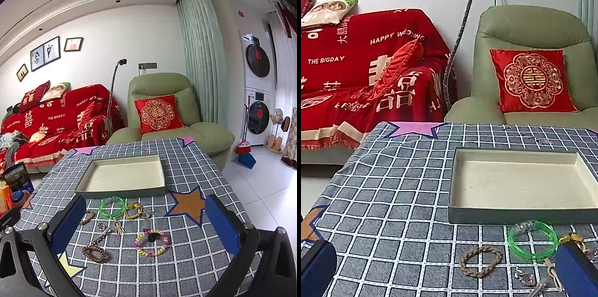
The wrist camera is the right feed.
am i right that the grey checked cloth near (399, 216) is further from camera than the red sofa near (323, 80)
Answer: No
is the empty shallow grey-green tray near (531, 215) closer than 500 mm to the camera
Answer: Yes
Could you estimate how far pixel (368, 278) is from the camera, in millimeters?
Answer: I'd say 308 mm.
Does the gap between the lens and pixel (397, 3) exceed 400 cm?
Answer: No
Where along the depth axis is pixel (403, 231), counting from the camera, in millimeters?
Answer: Depth: 391 mm.
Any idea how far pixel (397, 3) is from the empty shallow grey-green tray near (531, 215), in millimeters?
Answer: 1917 mm
